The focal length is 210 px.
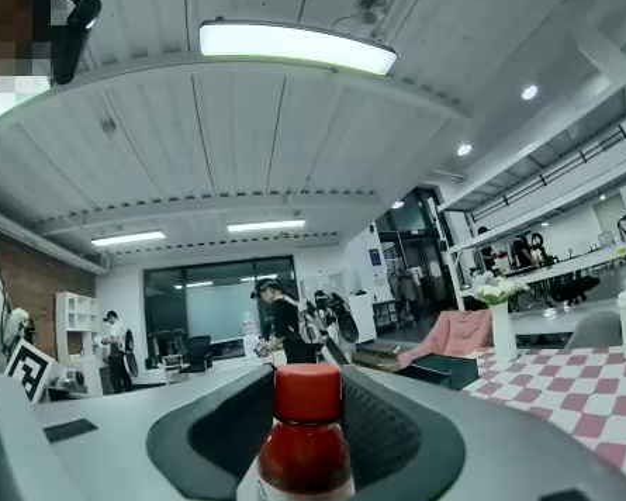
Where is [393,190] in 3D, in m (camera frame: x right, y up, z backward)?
(1.342, 1.010, -3.395)

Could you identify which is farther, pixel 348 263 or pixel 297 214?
pixel 348 263

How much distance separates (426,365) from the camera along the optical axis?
28.54 inches

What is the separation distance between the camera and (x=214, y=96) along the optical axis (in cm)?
149.8

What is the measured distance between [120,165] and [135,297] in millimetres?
3323

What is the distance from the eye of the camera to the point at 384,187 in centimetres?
352.8

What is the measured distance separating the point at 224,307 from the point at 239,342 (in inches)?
34.27

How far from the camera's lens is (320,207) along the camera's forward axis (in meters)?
3.396

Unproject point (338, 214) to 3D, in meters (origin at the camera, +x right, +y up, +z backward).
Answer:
(0.523, 0.743, -4.337)

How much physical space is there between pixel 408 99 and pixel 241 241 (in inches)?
164.91

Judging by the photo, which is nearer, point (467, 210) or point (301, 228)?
point (467, 210)

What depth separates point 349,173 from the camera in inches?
118.26

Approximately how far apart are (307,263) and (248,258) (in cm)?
144.3

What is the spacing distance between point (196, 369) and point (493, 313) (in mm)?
4392

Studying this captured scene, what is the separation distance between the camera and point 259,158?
2.380 metres

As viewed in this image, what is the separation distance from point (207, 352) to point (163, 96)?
3943 mm

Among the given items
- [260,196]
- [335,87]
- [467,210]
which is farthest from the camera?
[260,196]

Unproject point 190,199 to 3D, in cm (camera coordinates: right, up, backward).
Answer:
(-175.5, 75.8, -276.6)

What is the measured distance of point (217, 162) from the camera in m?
2.273

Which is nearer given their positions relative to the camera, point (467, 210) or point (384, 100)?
point (384, 100)

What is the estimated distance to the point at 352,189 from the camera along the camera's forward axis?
136.23 inches

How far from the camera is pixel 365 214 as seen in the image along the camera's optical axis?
13.972ft

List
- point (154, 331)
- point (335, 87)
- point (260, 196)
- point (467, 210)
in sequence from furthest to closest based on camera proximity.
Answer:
1. point (154, 331)
2. point (260, 196)
3. point (467, 210)
4. point (335, 87)
